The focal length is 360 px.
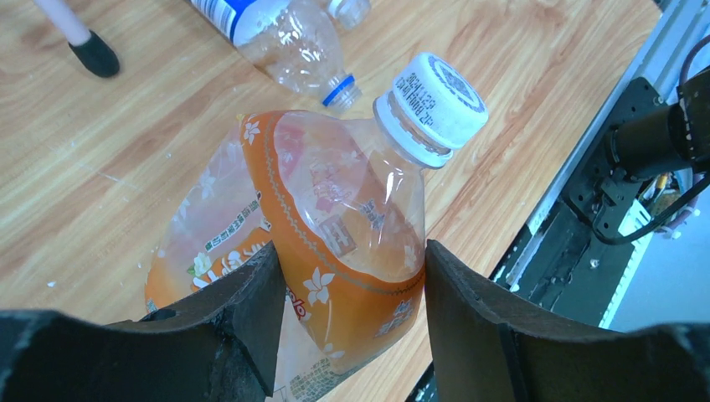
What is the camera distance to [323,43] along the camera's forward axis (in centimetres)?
25.9

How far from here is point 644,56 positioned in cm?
43.4

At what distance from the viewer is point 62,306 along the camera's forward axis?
0.716 ft

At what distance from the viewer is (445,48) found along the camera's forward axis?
13.38 inches

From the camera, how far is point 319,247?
115 mm

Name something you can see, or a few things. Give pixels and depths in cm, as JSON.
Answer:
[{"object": "orange-labelled bottle", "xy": [335, 209], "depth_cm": 11.7}, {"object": "white cap", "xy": [435, 105], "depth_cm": 10.0}]

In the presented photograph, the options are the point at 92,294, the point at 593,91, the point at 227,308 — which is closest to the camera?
the point at 227,308

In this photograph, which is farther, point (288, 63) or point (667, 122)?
point (667, 122)

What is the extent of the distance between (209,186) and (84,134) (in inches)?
5.41

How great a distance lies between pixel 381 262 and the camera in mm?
117

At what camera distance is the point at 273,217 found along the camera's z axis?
122 millimetres

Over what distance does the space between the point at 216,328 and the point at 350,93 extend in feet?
0.741

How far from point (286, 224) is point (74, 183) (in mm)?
196

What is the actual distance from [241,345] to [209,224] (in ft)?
0.319

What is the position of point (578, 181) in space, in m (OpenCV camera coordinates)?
(0.217, -0.023, 0.359)

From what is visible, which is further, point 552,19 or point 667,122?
point 552,19

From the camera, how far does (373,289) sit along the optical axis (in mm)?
115

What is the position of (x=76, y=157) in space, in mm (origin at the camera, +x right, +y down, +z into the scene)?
(-185, -30, 233)
